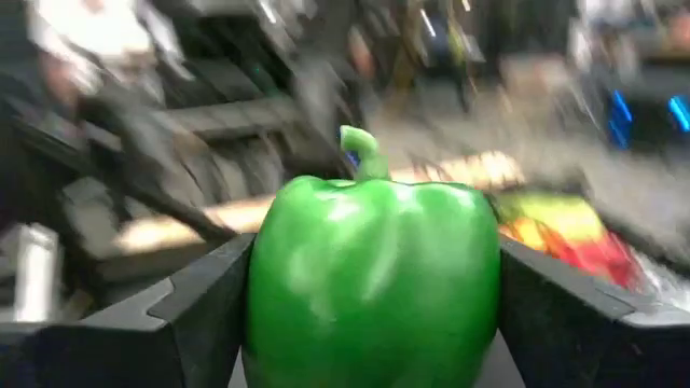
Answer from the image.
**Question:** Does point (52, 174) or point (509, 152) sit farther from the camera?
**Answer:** I'd go with point (509, 152).

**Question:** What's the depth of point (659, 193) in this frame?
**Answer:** The depth is 2.026 m.

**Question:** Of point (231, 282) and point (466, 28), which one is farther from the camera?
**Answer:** Point (466, 28) is more distant.

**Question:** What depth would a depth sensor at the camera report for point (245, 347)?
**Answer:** Close to 0.089 m.

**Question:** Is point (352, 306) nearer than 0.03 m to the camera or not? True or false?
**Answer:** False

